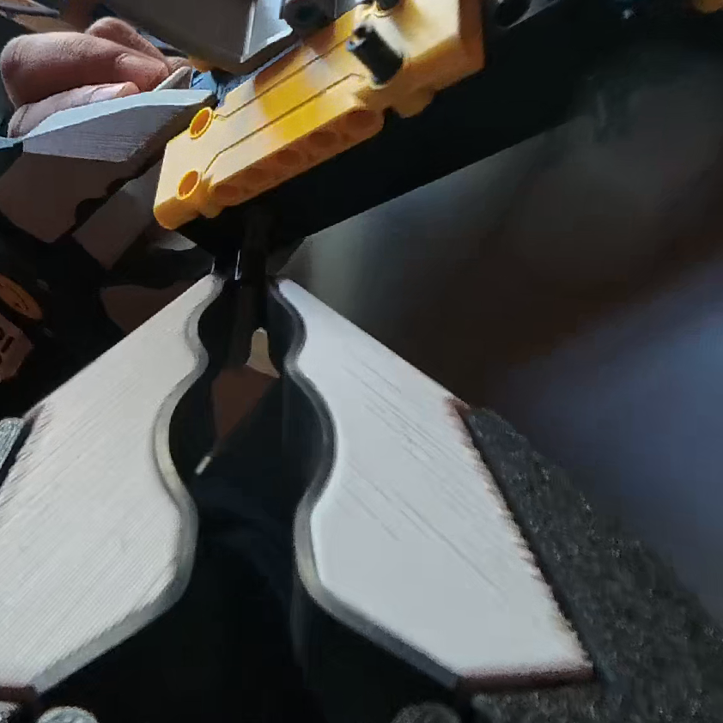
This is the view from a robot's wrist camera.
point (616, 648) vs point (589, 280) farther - Point (589, 280)
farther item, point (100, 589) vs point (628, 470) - Point (628, 470)
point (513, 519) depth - 3 in
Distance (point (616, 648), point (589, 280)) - 3 in
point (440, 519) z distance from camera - 3 in
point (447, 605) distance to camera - 3 in
